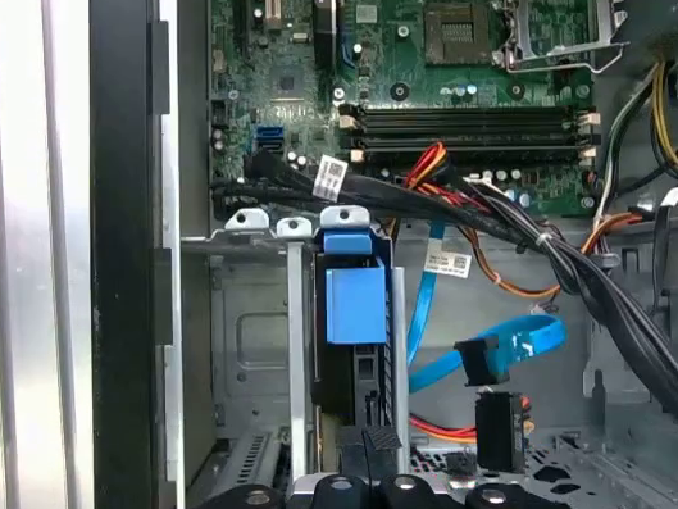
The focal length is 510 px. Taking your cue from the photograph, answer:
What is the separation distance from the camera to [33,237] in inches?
13.07

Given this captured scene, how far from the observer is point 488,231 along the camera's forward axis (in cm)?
26.7

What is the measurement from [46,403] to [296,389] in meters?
0.24

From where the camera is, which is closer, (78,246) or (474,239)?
(474,239)

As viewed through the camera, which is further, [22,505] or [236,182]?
[22,505]

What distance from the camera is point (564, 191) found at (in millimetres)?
326

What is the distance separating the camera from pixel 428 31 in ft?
1.07

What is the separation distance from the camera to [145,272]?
0.16 meters

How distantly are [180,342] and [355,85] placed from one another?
8.56 inches

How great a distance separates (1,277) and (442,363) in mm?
291

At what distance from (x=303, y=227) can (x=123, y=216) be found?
0.06 metres

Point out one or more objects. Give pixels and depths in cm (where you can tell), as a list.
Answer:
- loose blue cable [501, 345]
- disk [353, 307]: 17.9 cm

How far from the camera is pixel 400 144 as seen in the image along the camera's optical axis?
315 millimetres

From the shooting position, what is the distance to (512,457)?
15.7 centimetres

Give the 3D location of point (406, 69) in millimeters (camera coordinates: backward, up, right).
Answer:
(-326, 118, 43)

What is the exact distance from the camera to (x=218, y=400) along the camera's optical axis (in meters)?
0.33

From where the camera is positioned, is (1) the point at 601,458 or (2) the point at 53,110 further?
(2) the point at 53,110

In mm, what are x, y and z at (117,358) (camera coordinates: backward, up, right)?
(-159, -33, -70)
